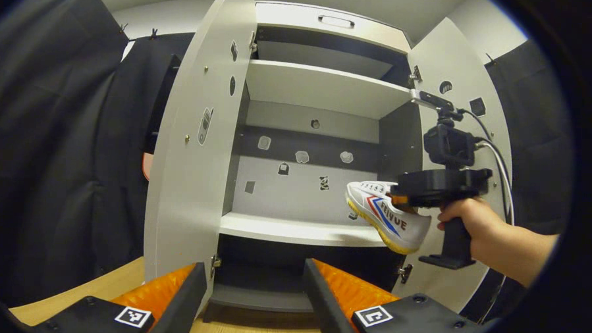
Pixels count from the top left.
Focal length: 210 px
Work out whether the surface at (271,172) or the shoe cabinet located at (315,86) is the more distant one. The surface at (271,172)
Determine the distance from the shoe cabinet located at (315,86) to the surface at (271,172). Around 344 mm
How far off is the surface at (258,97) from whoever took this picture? Around 711 mm
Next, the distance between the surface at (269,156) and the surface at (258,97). Around 245 mm
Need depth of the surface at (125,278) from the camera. Around 425 mm
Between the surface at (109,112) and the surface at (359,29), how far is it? Around 1109 mm
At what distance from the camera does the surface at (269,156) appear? Around 705 mm
